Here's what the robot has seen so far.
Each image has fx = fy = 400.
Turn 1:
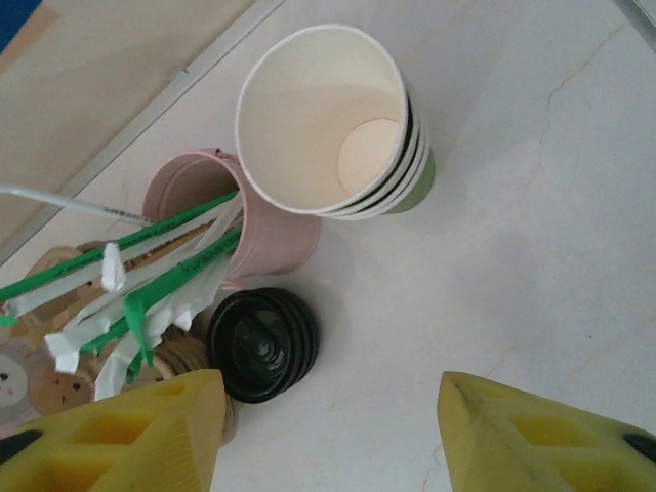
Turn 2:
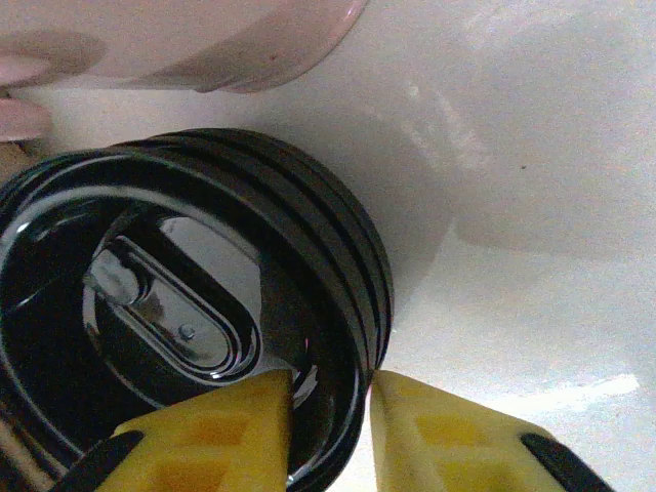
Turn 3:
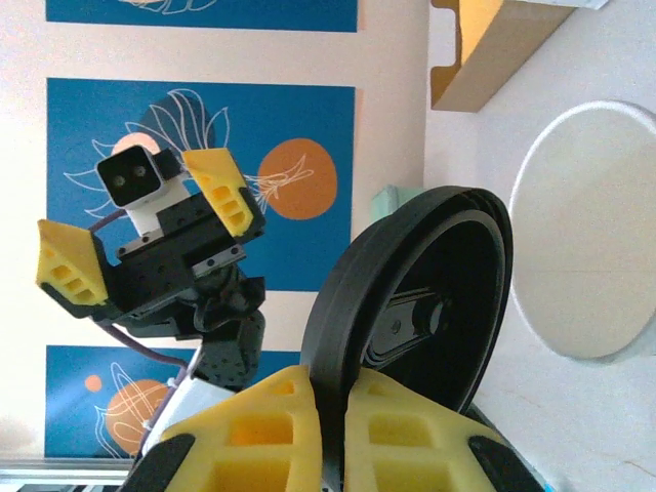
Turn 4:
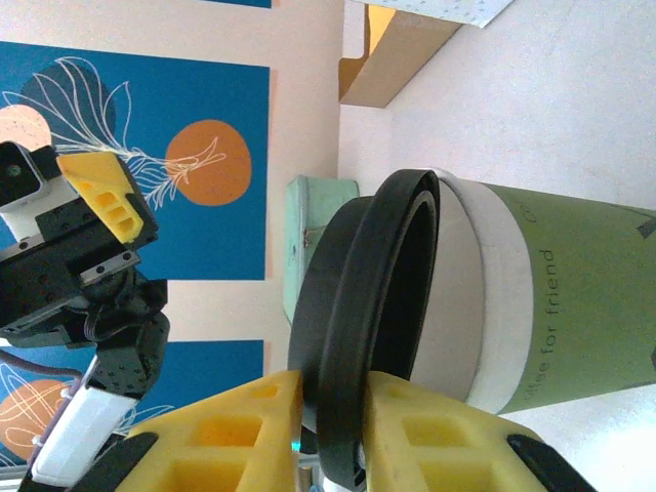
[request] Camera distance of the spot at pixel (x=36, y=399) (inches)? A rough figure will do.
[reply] ~30 inches
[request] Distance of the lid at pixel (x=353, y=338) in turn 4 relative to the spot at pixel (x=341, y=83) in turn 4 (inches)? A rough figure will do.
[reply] ~18 inches
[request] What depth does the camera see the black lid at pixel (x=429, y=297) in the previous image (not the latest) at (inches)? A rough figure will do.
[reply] ~5 inches
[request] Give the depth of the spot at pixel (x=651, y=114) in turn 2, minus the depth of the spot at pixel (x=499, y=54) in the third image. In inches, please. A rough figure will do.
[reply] -11 inches
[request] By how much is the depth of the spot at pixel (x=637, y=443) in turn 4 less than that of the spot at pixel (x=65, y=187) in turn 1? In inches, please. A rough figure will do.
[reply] 14 inches
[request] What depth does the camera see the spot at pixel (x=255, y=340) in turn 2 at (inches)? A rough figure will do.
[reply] ~4 inches
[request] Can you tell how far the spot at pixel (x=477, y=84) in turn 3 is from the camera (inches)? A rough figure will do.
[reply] ~17 inches
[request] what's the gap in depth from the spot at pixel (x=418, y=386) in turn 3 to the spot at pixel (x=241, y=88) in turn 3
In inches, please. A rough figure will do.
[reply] ~26 inches
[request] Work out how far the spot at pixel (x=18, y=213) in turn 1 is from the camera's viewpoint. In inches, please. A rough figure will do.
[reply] ~21 inches
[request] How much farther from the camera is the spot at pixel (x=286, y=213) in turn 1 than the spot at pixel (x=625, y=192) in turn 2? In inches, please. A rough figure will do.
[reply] 8 inches
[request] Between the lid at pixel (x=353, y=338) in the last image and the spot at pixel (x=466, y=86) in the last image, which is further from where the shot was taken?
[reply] the spot at pixel (x=466, y=86) in the last image
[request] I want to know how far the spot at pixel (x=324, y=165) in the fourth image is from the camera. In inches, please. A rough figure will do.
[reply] ~32 inches
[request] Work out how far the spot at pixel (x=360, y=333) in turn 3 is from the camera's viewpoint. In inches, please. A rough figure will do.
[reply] ~3 inches
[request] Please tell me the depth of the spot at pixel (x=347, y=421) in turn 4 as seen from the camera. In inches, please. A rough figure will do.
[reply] ~3 inches
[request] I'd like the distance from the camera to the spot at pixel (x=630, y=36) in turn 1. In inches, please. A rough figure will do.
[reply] ~11 inches
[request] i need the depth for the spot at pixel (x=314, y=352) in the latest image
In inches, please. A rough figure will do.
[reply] ~4 inches
